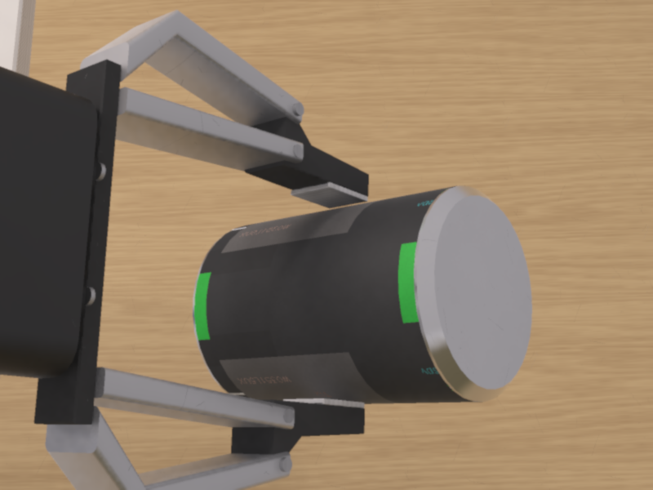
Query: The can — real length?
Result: 12.6 cm
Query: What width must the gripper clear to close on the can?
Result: 7.1 cm
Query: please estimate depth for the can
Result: 30.0 cm
